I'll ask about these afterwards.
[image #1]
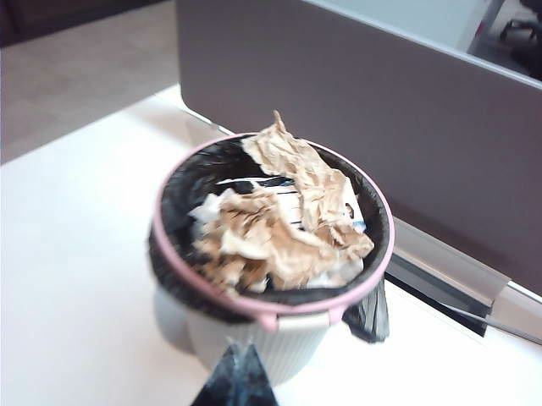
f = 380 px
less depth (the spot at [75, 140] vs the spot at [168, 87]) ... spot at [75, 140]
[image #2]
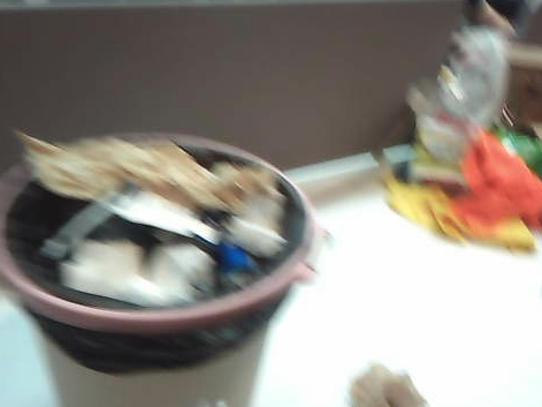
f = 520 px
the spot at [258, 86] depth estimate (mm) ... 828
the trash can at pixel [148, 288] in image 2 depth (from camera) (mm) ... 381
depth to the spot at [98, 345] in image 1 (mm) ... 537
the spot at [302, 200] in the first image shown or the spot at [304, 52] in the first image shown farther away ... spot at [304, 52] in the first image shown
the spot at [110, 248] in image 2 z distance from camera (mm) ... 405
